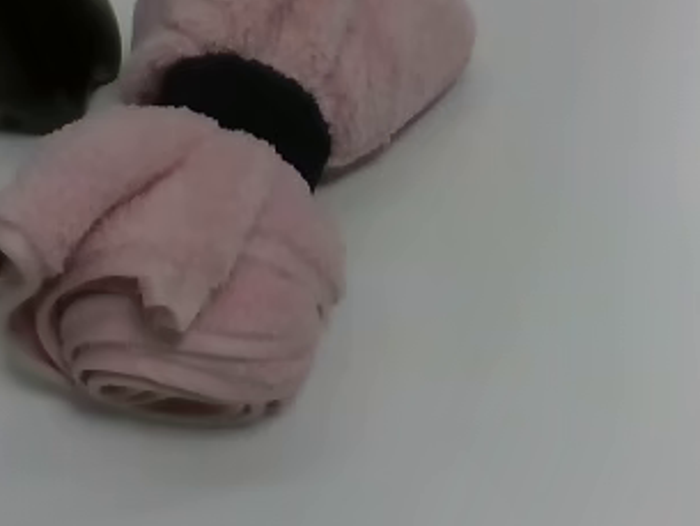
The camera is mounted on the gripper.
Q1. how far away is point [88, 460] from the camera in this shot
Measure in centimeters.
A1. 37.9 cm

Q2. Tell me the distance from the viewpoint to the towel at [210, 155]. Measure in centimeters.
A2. 34.5 cm

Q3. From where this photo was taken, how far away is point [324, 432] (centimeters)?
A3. 37.4 cm

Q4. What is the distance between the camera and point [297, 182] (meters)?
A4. 0.357 m

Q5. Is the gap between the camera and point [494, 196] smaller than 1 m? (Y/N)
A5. Y

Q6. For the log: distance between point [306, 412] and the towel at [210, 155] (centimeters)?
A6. 7.9 cm

